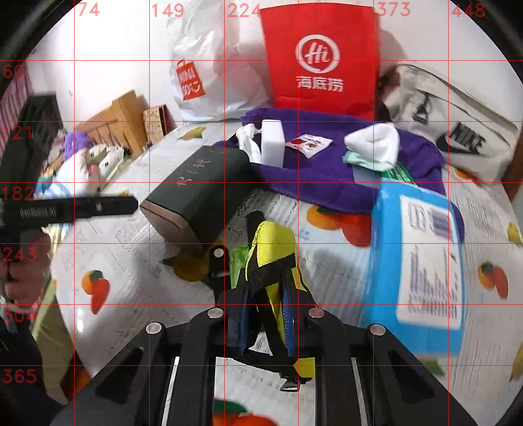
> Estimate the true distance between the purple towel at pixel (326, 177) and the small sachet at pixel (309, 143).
127 mm
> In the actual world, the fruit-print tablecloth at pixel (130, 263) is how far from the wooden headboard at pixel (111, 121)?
1087 mm
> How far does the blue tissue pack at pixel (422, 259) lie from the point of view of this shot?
117 mm
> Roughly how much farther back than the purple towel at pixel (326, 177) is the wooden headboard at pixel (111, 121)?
557 mm
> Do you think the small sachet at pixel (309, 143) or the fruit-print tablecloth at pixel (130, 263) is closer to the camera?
The fruit-print tablecloth
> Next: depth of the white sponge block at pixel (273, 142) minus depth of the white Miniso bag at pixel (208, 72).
-71 mm
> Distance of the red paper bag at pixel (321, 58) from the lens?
279 mm
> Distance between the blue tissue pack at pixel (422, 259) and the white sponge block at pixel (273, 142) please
215 mm
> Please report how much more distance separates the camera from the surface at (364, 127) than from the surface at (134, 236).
70 mm
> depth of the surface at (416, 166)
241 mm
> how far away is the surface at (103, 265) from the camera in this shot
219 mm
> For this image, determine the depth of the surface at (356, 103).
317 mm
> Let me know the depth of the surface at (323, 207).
236 mm
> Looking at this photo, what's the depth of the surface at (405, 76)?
233 mm
